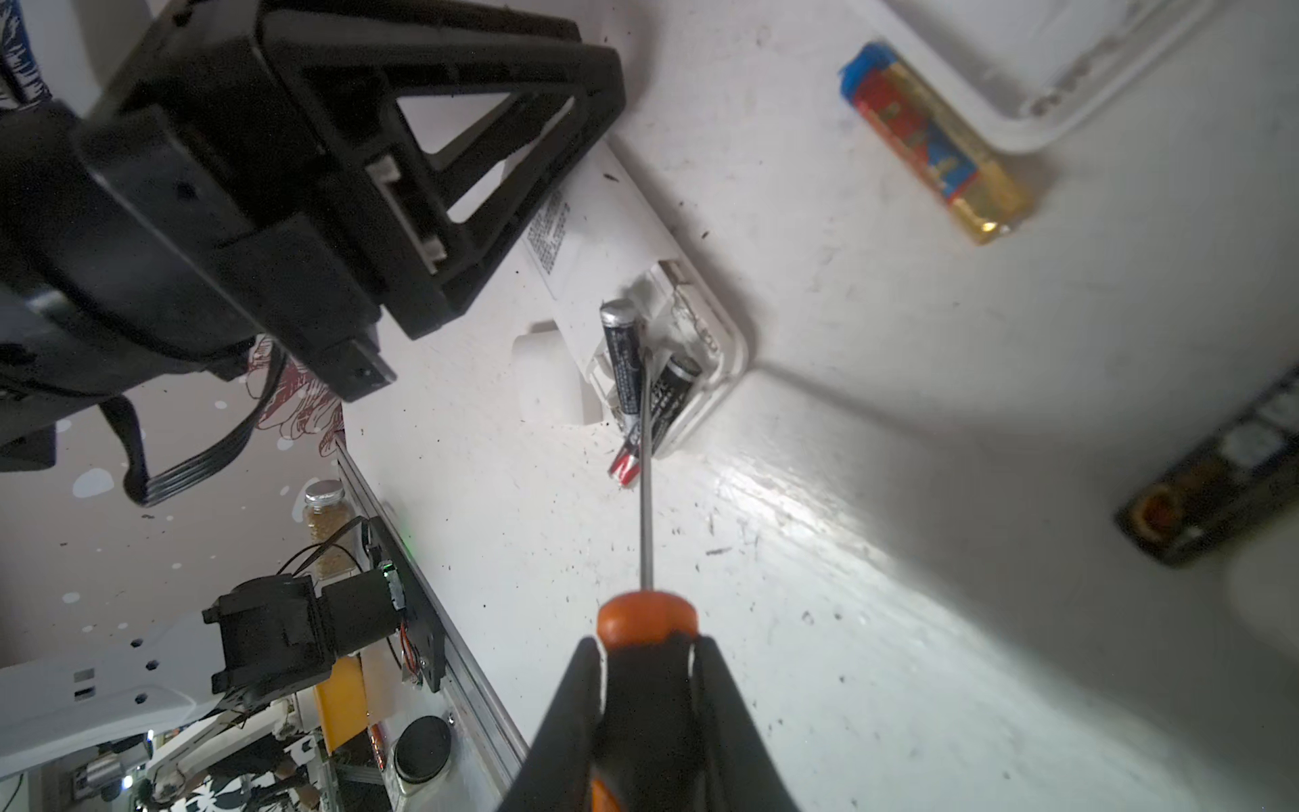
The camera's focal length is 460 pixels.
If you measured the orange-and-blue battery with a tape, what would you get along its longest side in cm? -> 4.1
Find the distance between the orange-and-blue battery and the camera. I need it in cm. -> 8.1
